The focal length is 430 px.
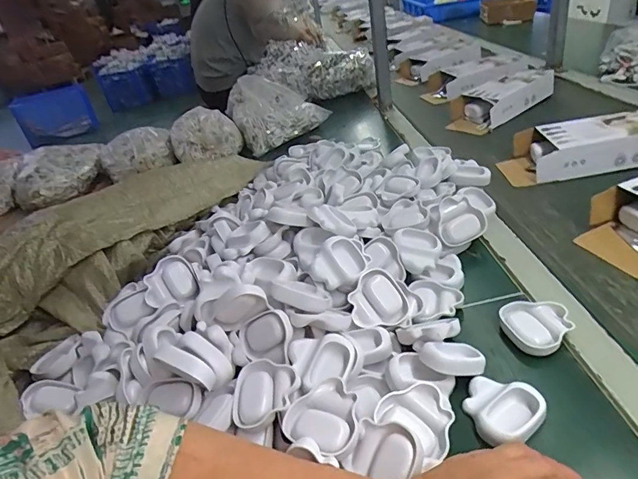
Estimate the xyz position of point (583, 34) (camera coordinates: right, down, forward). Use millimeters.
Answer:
(930, -722, 1505)

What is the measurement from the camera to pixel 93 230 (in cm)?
57.7

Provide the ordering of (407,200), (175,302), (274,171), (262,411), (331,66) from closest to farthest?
(262,411) < (175,302) < (407,200) < (274,171) < (331,66)

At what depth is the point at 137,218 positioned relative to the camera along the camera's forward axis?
60.2cm

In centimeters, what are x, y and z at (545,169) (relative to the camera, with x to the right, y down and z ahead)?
(33.4, -10.3, 63.0)

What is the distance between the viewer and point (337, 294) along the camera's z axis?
480 mm

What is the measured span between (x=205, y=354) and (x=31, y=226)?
348 millimetres

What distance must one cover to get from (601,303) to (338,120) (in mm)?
701

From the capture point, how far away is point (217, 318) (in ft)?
1.38

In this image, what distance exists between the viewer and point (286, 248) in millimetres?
526

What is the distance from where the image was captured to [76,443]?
28.2 cm

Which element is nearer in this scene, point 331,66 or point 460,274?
point 460,274

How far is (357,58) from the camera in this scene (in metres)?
1.09

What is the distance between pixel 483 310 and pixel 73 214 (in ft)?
1.78

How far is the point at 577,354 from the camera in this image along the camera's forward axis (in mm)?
396

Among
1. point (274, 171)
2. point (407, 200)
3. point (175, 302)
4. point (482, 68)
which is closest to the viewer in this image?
point (175, 302)

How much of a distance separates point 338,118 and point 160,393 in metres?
0.76

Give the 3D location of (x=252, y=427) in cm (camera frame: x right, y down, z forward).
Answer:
(-5.6, 16.0, 36.5)

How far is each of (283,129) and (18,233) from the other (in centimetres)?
55.8

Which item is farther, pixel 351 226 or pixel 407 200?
pixel 407 200

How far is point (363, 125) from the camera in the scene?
1.01m

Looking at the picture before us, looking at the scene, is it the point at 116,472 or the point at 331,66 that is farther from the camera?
the point at 331,66

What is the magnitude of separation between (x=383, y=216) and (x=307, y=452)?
1.137 feet
